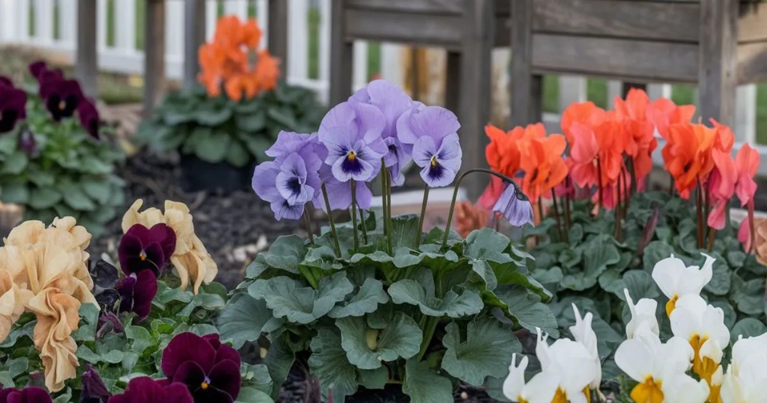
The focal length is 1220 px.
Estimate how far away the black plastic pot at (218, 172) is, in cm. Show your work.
Opposite edges: (179, 166), (253, 173)
Actual size ≈ 37.2 cm
Apparent size = √((253 − 179)² + (173 − 166)²) = 74 px
Depth = focal length × actual size ÷ apparent size = 1220 × 37.2 ÷ 74 = 613.3 cm
